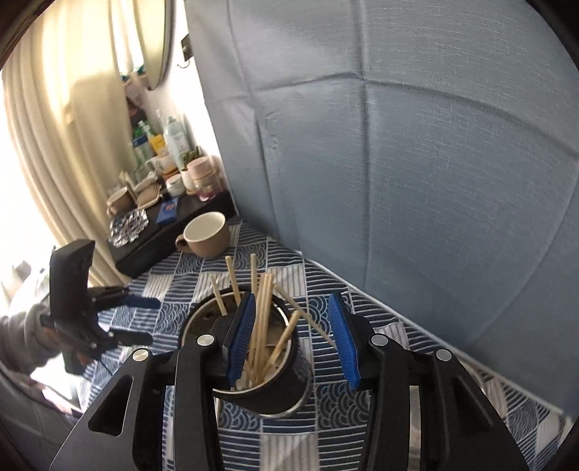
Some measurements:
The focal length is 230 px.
Of point (x=322, y=406) and point (x=223, y=283), the more remote from the camera is point (x=223, y=283).
Looking at point (x=422, y=349) and point (x=202, y=79), what sits nearer the lens is point (x=422, y=349).
In this image, the depth of point (x=441, y=204) is roughly seventeen centimetres.
The estimated depth of point (x=109, y=209) from the camera is fifty-six centimetres.
